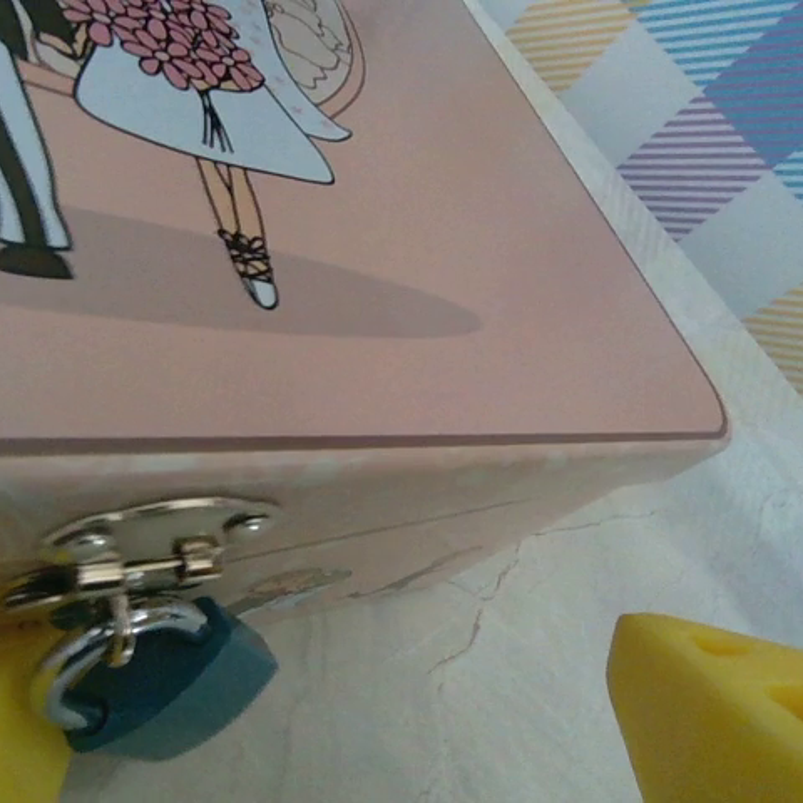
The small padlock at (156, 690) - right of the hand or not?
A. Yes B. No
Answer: B
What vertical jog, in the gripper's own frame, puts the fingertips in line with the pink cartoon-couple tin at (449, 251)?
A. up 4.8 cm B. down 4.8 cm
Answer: A
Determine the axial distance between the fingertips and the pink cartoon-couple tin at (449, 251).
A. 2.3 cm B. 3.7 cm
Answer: B
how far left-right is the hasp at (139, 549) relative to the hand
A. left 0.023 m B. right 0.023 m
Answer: A
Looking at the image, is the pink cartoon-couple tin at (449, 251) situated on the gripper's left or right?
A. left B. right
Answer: B
